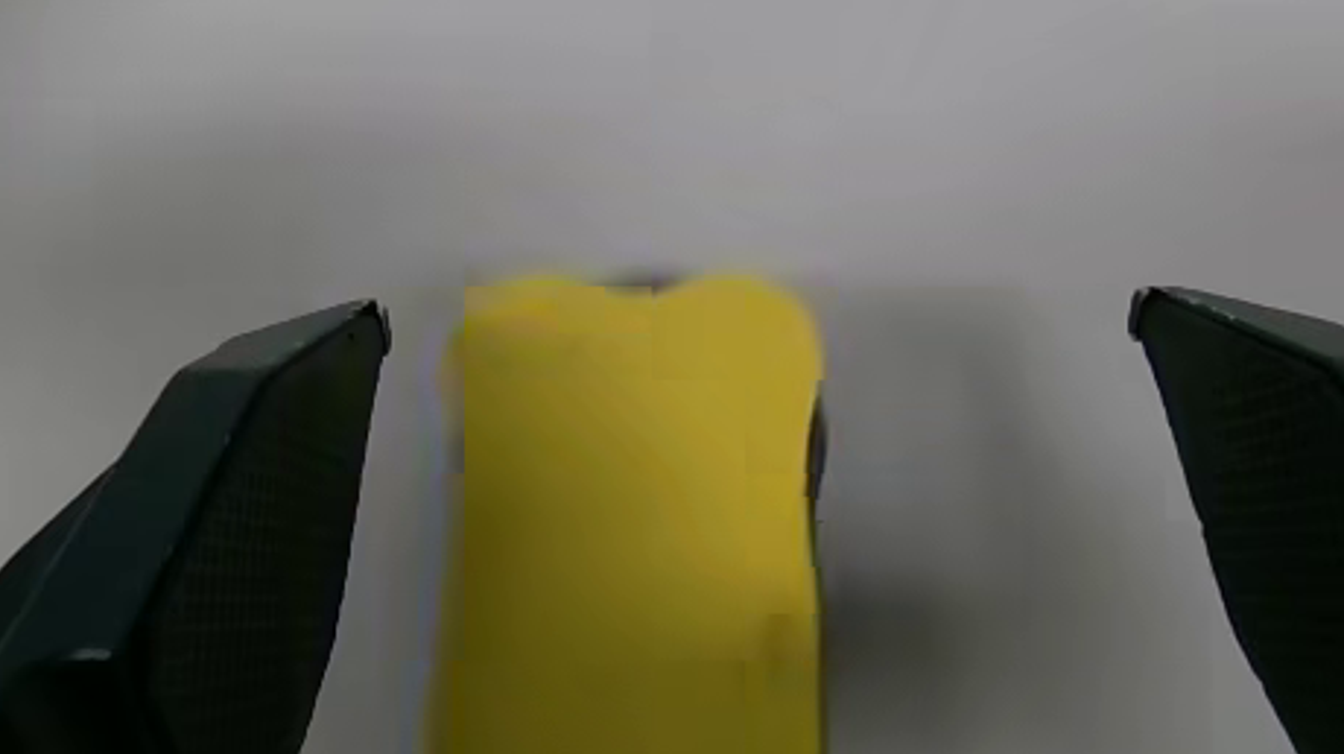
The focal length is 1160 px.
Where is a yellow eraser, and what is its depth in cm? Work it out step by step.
Position in the image: (623, 594)
Opposite edges: (439, 607), (816, 607)
Size in pixels = 816 - 439 = 377 px
Real size ~ 3.1 cm
Distance = focal length * real size / size in pixels = 1160 * 3.1 / 377 = 9.5 cm
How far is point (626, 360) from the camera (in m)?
0.106
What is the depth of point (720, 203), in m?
0.129
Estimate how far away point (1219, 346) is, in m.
0.090
